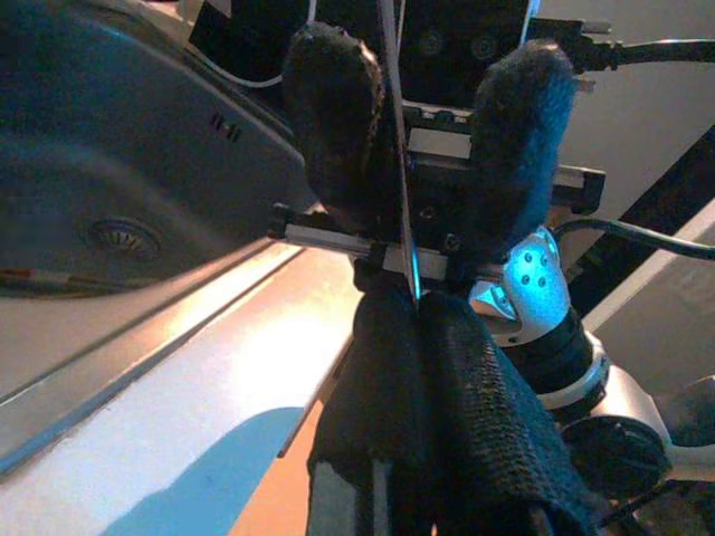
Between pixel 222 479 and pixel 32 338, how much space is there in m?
0.10

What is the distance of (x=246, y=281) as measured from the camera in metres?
0.29

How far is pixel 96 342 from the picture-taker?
0.637 ft

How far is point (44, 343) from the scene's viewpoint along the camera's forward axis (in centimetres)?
18.0

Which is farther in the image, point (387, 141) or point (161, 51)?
point (161, 51)

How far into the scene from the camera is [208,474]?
186 mm

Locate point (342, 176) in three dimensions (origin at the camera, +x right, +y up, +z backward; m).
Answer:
(-0.004, 0.018, -0.090)

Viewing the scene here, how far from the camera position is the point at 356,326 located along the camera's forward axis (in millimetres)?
79

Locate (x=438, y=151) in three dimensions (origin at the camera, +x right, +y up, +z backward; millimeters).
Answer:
(20, 31, -120)

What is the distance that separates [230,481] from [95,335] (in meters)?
0.09

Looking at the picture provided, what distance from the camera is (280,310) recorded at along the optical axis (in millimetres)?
297

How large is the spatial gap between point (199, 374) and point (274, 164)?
1.274ft

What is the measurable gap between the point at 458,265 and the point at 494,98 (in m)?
0.05

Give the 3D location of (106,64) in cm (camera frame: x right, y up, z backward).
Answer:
(-30.3, 24.3, -52.7)

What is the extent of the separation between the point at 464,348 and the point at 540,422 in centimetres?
1.5

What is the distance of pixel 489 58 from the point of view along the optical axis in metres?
0.14

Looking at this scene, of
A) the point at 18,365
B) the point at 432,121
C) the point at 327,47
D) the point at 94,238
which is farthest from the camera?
the point at 94,238

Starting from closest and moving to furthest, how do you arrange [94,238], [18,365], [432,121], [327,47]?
[327,47]
[432,121]
[18,365]
[94,238]

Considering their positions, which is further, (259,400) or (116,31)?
(116,31)

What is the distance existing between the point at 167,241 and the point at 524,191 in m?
0.56

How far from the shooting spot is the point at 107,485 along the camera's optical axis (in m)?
0.16

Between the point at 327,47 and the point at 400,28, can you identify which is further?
the point at 400,28

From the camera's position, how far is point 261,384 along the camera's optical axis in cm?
24.1
